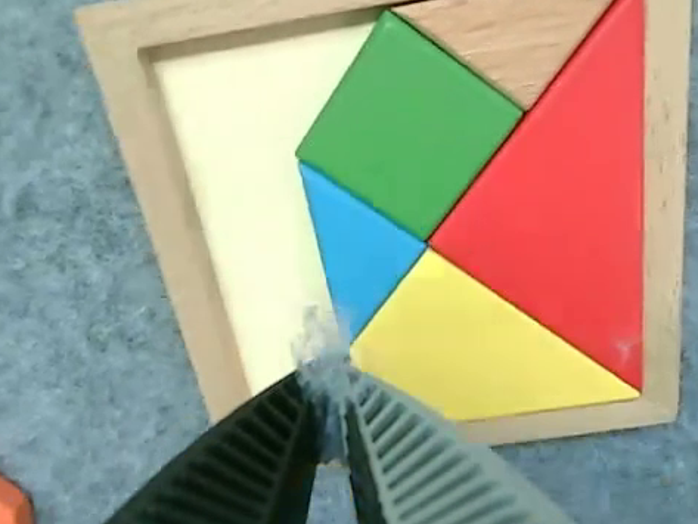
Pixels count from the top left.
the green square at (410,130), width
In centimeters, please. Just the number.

3.4

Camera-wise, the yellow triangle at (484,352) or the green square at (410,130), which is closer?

green square

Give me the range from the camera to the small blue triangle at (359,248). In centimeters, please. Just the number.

15.0

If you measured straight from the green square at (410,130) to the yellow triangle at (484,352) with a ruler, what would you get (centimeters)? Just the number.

5.6

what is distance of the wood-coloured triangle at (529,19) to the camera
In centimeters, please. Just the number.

13.0

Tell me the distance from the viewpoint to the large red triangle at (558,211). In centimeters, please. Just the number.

14.6

